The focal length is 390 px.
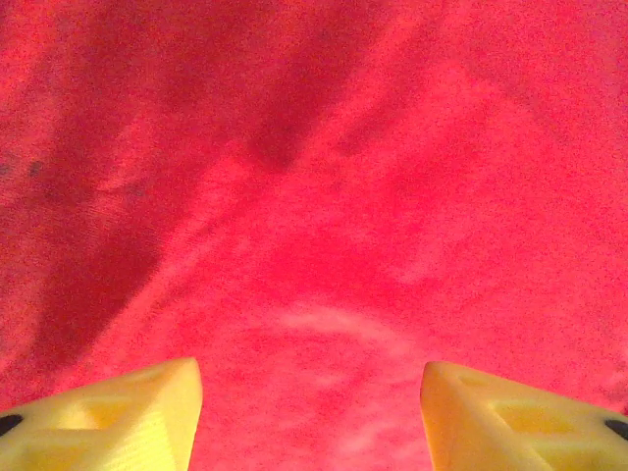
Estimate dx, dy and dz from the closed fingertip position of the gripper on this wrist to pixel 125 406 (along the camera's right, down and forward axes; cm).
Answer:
(-3.5, -0.3, -2.3)

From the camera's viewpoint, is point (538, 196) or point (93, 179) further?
point (538, 196)

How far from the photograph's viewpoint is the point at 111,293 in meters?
0.10

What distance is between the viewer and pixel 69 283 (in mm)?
92

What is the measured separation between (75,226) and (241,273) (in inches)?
1.81

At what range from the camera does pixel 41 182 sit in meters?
0.08

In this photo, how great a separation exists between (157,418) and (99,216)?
0.05m

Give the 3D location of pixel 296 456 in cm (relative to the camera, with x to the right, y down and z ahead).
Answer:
(-0.4, 8.7, 15.3)

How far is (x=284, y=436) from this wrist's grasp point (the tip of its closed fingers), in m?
0.07

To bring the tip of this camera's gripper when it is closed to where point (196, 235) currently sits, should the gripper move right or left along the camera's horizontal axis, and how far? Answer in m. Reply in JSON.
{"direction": "left", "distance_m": 0.031}

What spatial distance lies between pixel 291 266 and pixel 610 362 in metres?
0.35

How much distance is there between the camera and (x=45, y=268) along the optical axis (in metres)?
0.09

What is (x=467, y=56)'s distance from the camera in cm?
14.0

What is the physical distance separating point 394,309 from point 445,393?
80 mm

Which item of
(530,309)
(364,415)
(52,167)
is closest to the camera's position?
(52,167)

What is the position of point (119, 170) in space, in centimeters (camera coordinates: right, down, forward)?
(-4.5, -1.6, 9.1)

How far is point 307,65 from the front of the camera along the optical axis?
0.11 metres

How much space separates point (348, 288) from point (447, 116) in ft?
0.24

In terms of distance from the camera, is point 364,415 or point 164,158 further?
point 364,415

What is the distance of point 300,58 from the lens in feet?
0.35

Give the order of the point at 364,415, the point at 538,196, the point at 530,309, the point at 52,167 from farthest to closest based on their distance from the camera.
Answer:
the point at 530,309
the point at 538,196
the point at 364,415
the point at 52,167

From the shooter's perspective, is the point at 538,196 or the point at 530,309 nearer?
the point at 538,196

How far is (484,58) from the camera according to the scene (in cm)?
14.5

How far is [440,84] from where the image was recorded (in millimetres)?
137

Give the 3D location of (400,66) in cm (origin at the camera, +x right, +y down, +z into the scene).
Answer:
(3.1, -5.6, 12.6)

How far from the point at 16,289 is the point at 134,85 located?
0.177ft

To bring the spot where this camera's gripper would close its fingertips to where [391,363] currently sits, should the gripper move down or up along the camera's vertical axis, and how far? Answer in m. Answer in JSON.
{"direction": "down", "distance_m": 0.020}
